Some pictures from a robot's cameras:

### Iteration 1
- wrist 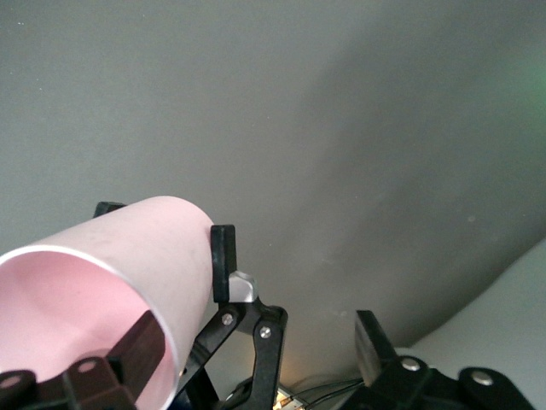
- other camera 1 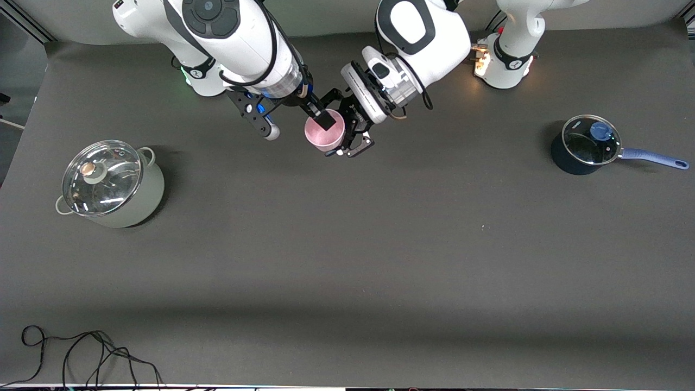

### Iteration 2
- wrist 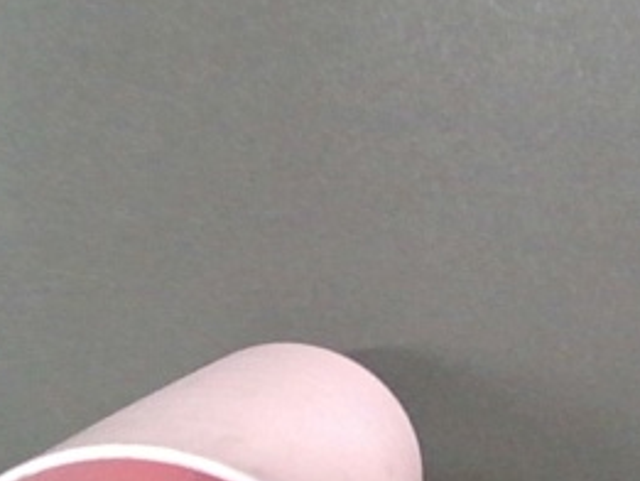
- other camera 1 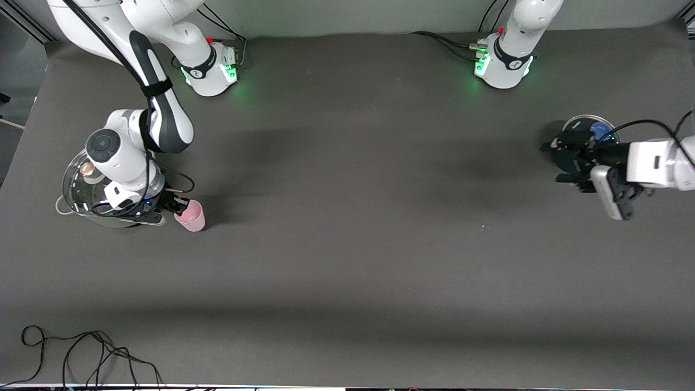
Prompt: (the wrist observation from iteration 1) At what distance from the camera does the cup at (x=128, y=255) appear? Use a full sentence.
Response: The cup at (x=128, y=255) has a depth from the camera of 12.4 cm.

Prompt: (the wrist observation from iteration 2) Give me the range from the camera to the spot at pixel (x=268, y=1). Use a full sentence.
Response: The z-distance from the camera to the spot at pixel (x=268, y=1) is 23.5 cm.

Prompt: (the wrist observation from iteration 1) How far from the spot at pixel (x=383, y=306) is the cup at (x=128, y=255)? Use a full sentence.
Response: From the cup at (x=128, y=255) to the spot at pixel (x=383, y=306) it is 68.4 cm.

